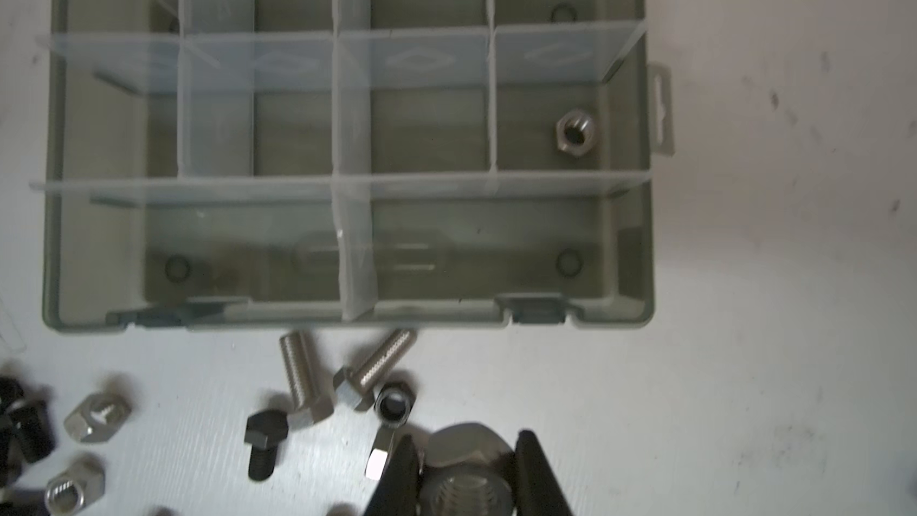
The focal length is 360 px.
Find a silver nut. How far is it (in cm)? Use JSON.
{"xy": [98, 416], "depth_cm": 21.4}
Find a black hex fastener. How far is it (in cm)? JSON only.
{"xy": [268, 423], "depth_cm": 20.7}
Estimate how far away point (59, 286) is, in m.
0.18
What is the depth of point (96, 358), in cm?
22.8
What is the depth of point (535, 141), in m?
0.22
